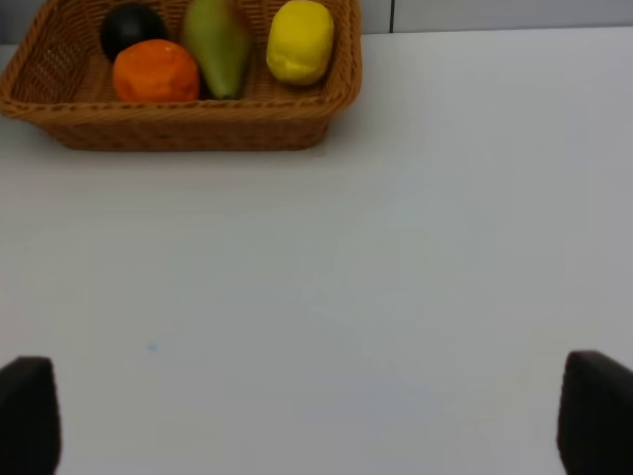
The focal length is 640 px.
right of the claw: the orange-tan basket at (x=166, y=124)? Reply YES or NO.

NO.

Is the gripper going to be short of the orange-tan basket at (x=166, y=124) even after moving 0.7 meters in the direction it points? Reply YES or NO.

NO.

